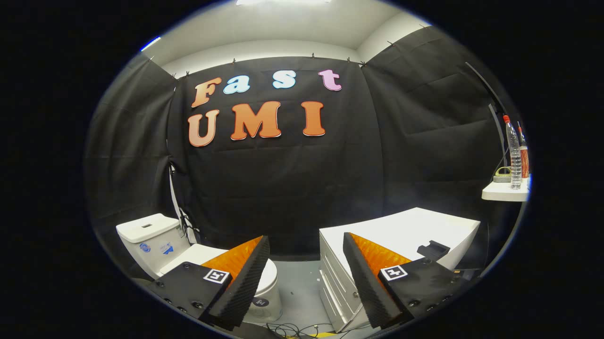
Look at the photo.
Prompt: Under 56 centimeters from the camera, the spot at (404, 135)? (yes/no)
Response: no

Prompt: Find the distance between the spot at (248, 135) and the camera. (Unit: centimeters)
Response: 117.5

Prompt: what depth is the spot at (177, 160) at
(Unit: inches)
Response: 44.2

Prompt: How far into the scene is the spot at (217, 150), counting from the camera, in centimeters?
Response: 116.1

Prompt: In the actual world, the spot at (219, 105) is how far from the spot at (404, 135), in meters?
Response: 1.666

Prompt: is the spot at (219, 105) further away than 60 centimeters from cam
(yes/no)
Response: yes

